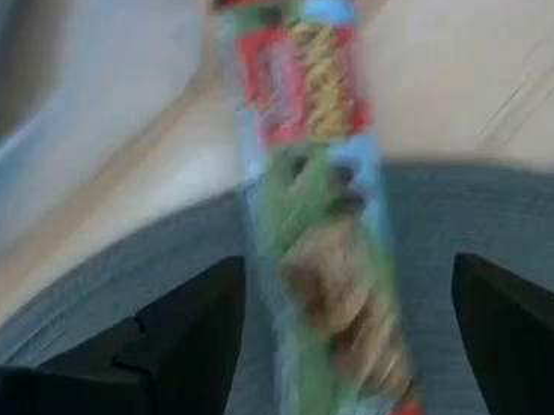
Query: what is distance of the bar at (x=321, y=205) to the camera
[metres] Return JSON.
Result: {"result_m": 0.127}
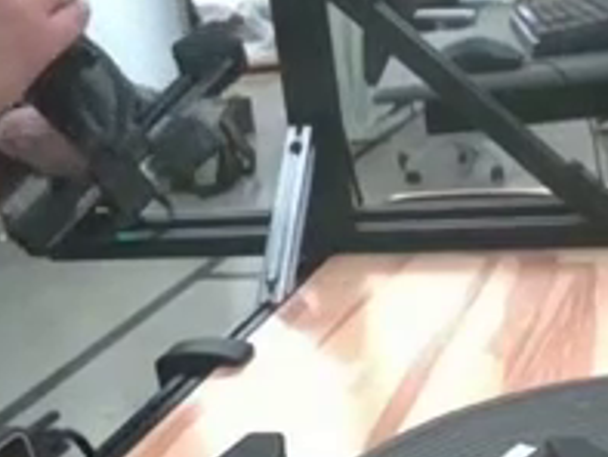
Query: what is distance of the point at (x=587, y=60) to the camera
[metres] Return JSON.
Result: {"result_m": 1.273}
